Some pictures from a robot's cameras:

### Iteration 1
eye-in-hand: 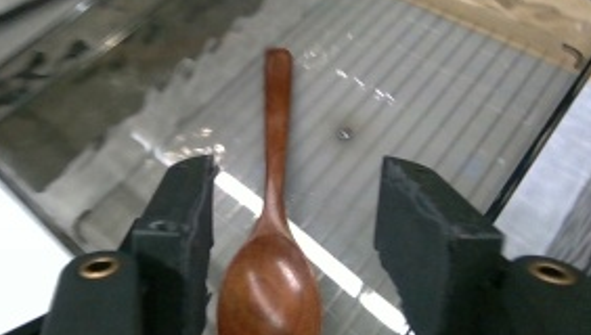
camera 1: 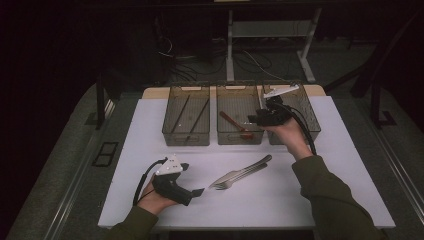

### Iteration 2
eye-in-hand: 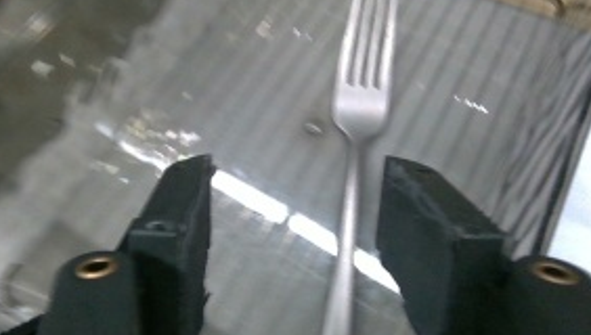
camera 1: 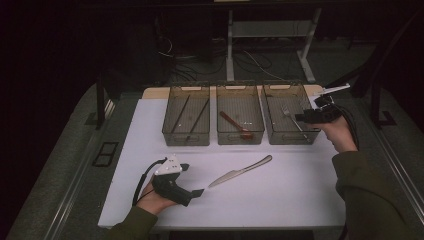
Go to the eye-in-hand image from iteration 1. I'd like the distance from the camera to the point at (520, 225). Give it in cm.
~21.4 centimeters

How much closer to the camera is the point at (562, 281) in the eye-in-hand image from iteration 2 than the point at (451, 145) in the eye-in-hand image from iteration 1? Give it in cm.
17.0 centimeters

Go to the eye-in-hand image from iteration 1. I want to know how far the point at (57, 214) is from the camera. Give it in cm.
~22.1 centimeters

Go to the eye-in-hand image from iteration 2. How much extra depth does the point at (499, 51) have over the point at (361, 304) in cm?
~5.4 centimeters

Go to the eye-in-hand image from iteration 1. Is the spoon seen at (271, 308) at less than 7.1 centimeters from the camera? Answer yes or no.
no

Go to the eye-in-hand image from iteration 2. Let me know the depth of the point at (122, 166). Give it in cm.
~19.6 centimeters

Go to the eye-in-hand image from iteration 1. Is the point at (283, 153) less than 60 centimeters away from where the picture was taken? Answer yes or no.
yes

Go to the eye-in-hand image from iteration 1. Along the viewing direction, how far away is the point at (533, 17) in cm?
~26.0 centimeters

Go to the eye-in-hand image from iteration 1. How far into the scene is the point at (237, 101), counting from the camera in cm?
~25.5 centimeters

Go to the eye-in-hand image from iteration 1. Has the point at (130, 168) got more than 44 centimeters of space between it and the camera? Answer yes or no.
no

